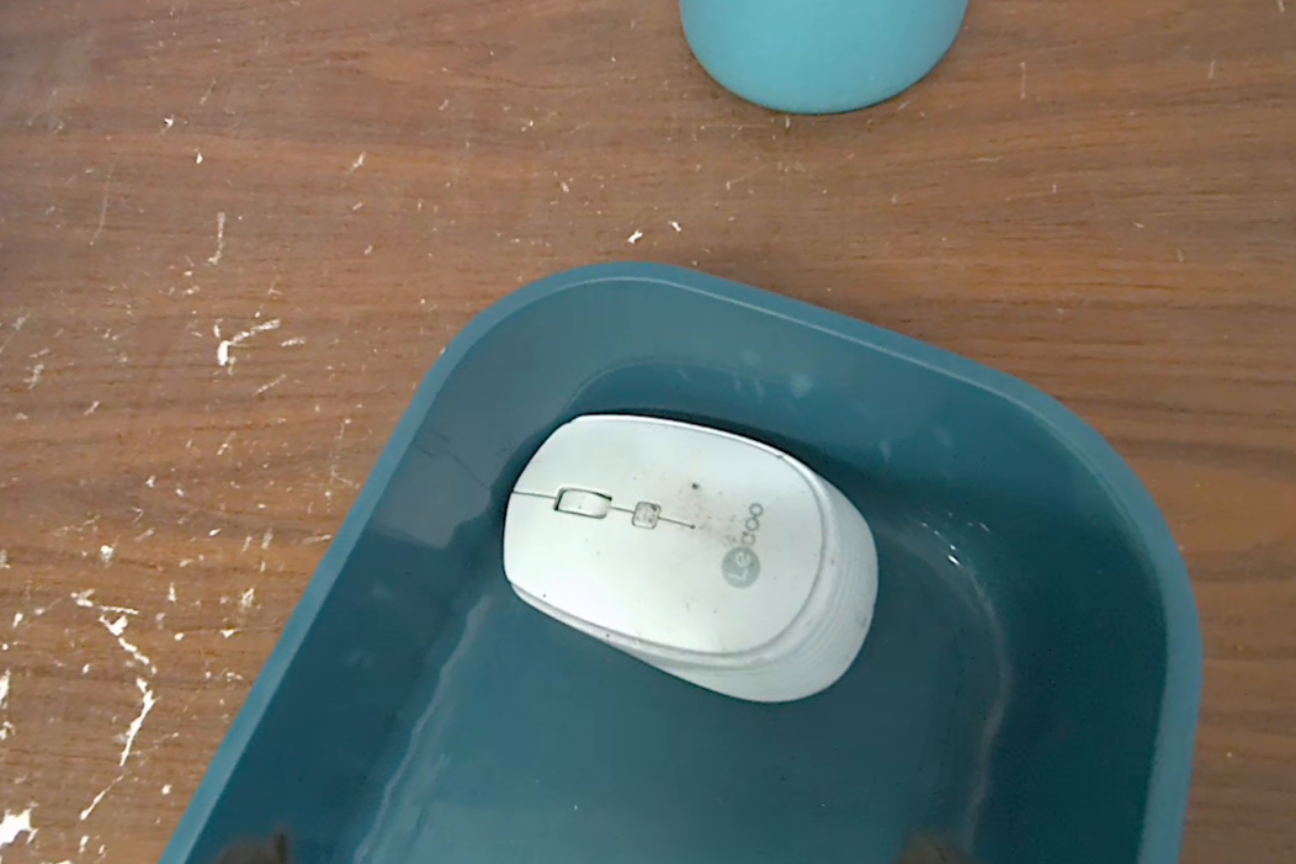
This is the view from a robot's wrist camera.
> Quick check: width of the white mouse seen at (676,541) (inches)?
Somewhere near 2.3 inches.
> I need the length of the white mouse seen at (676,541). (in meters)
0.096 meters, roughly.
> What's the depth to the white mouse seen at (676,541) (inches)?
The white mouse seen at (676,541) sits about 8.0 inches away.
